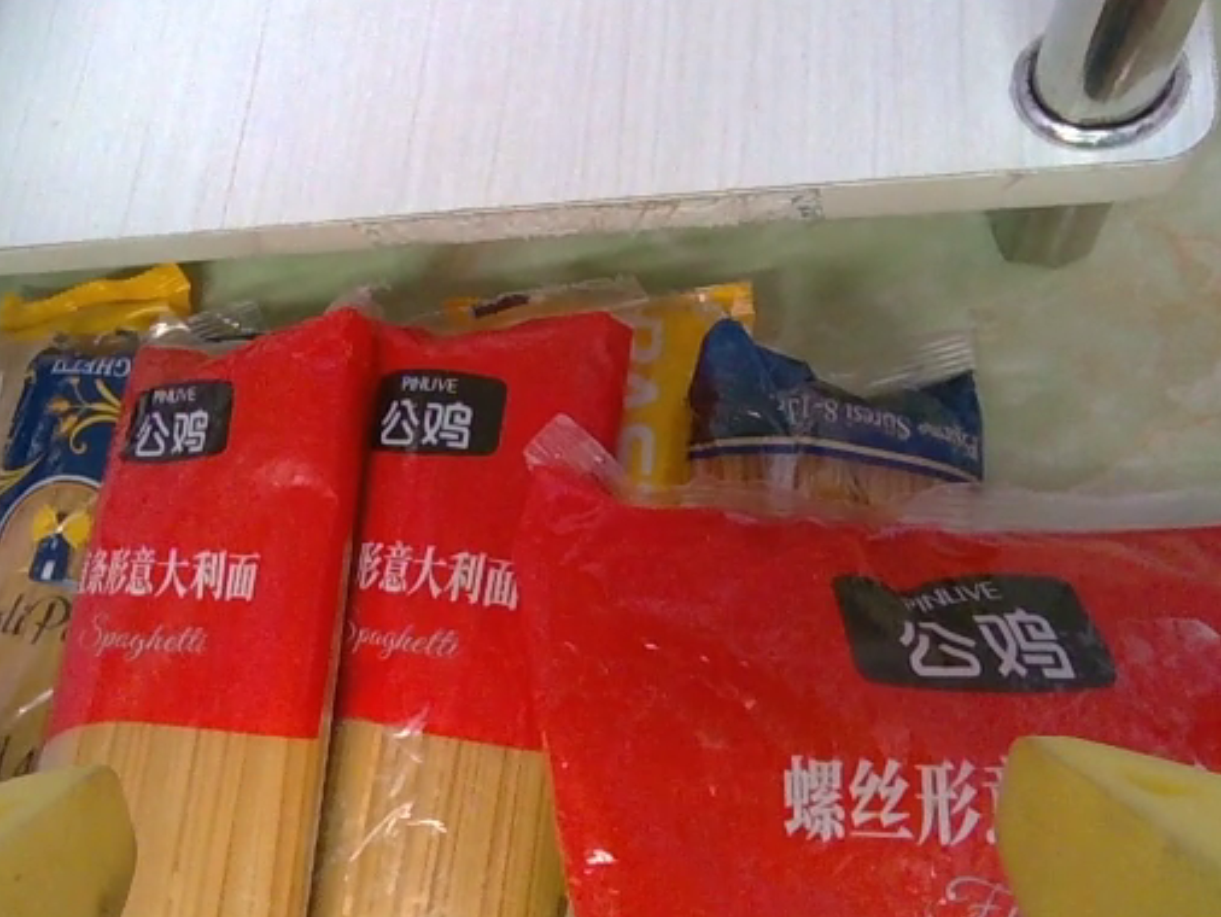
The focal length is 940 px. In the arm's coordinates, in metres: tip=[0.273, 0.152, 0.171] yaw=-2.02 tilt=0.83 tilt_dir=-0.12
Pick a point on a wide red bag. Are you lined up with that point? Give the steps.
Wide red bag: at (785, 703)
Spot straight below the gripper: (707, 778)
Offset right in the picture: about 0.013 m
Offset up in the picture: about 0.012 m
Picture right, in the arm's axes = (cos(yaw), sin(yaw)) = (cos(-2.02), sin(-2.02)) = (-0.434, -0.901)
Picture up, in the arm's axes = (-sin(yaw), cos(yaw)) = (0.901, -0.434)
Move = offset right * picture right + offset up * picture up = 0.013 * (-0.434, -0.901) + 0.012 * (0.901, -0.434) = (0.005, -0.017) m
Target = tip + move = (0.273, 0.152) + (0.005, -0.017) = (0.278, 0.135) m
Length of the move = sqrt(0.005^2 + (-0.017)^2) = 0.018 m
Lined up (within 0.02 m)? 0.018 < 0.02, so yes
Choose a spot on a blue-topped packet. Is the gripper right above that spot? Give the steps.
Blue-topped packet: at (780, 428)
Spot straight below the gripper: (707, 778)
Offset right in the picture: about 0.014 m
Offset up in the picture: about 0.074 m
Picture right, in the arm's axes = (cos(yaw), sin(yaw)) = (cos(-2.02), sin(-2.02)) = (-0.434, -0.901)
Picture up, in the arm's axes = (-sin(yaw), cos(yaw)) = (0.901, -0.434)
Move = offset right * picture right + offset up * picture up = 0.014 * (-0.434, -0.901) + 0.074 * (0.901, -0.434) = (0.061, -0.045) m
Target = tip + move = (0.273, 0.152) + (0.061, -0.045) = (0.334, 0.107) m
Length of the move = sqrt(0.061^2 + (-0.045)^2) = 0.076 m
Lined up (within 0.02 m)? 0.076 >= 0.02, so no
